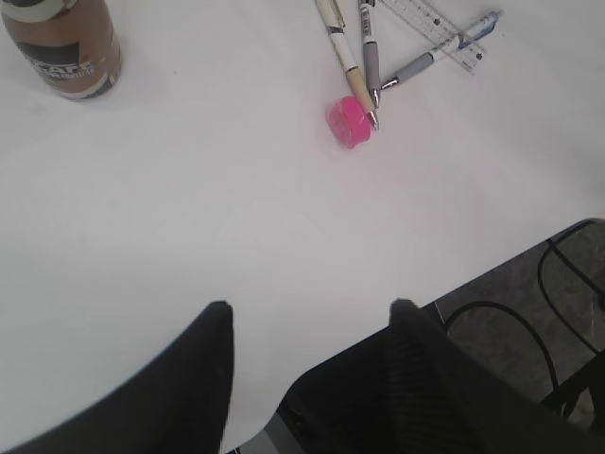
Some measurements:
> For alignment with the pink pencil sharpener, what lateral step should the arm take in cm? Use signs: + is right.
3.1
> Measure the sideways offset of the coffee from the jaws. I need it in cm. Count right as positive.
-13.9
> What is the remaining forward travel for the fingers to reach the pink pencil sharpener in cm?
26.0
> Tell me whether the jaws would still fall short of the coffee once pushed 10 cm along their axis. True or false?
True.
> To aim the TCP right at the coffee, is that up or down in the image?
up
